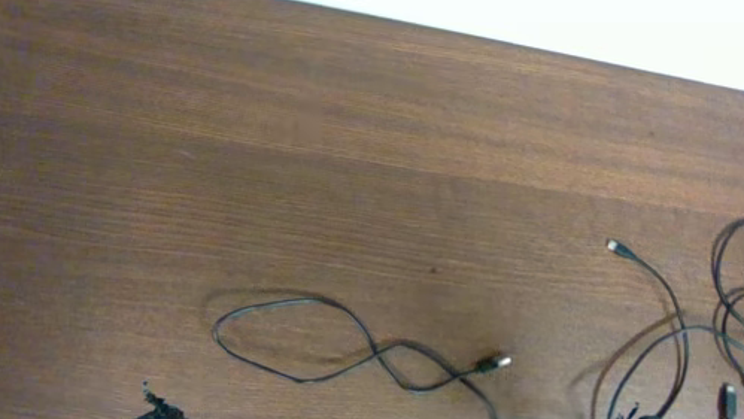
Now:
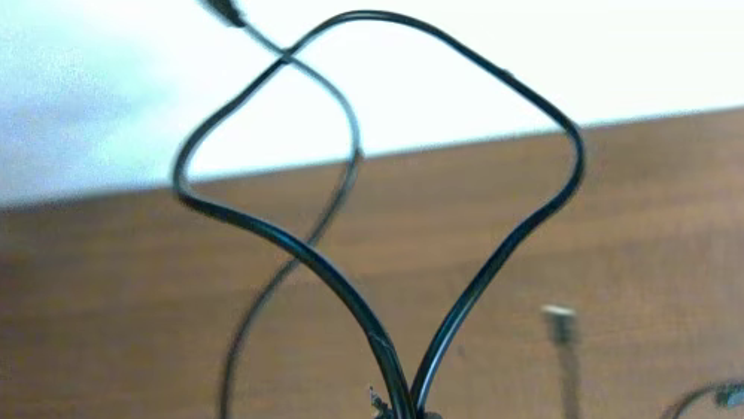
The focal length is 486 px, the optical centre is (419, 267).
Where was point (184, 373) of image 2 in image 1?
[104, 220]
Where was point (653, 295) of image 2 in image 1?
[624, 258]
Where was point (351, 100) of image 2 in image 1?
out of view
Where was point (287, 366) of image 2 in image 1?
[237, 241]
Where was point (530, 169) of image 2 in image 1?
[546, 92]
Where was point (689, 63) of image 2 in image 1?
[741, 35]
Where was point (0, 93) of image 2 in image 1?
out of view
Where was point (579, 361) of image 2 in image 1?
[542, 305]
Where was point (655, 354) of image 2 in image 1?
[609, 313]
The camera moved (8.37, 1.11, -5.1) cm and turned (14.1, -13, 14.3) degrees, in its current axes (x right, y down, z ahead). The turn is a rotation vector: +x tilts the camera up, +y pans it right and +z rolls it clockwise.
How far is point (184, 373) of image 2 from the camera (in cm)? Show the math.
Match in image 1: (104, 220)
Lens distortion: small
Corrected for the turn = (104, 220) rotated by (-14.1, 13, -14.3) degrees = (249, 398)
Disparity in x = 249 - 184 = 65 px
Pixels from centre = 249 - 419 = -170 px
Depth = (focal length * move right - pixels from centre * move ahead) / disparity = (486 * 8.37 - (-170) * (-5.1)) / 65 = (4067.82 - 867) / 65 = 3200.82 / 65 = 49.2 cm
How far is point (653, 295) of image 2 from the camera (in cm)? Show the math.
Match in image 1: (624, 258)
Lens distortion: small
Corrected for the turn = (624, 258) rotated by (-14.1, 13, -14.3) degrees = (779, 312)
Disparity in x = 779 - 653 = 126 px
Pixels from centre = 779 - 419 = 360 px
Depth = (focal length * move right - pixels from centre * move ahead) / disparity = (486 * 8.37 - 360 * (-5.1)) / 126 = (4067.82 - (-1836)) / 126 = 5903.82 / 126 = 46.9 cm
